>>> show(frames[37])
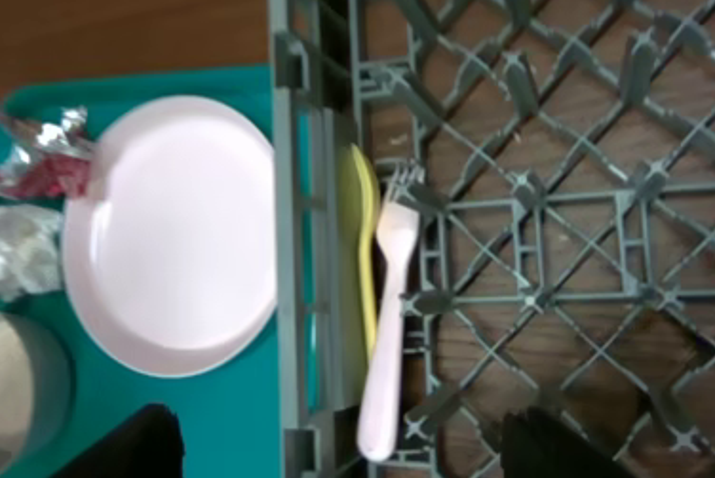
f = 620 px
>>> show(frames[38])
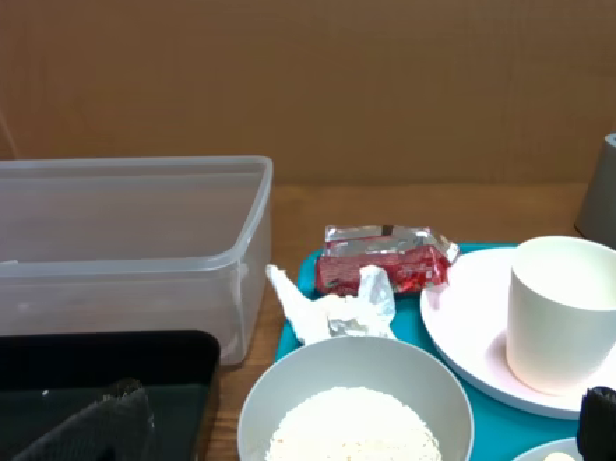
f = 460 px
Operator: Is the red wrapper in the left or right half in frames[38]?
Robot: right
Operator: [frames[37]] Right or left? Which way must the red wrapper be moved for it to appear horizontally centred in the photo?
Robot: right
